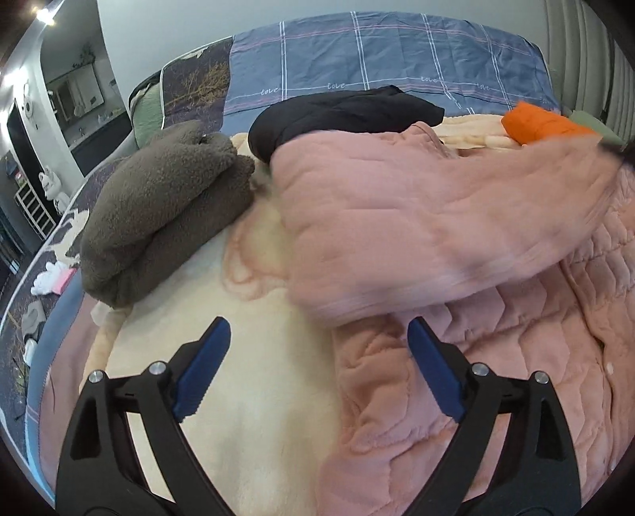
Can you tell how far point (437, 437) is from the camera? No need to be exact.
It's 8cm away.
Depth of point (158, 272) from the viewer? No need to be exact.
Point (158, 272) sits about 25cm away.
the depth at point (461, 319)? No need to be exact.
Close to 12cm.
Say how far the bed at (222, 397) is from point (353, 73). No need to be exact.
Looks like 101cm.
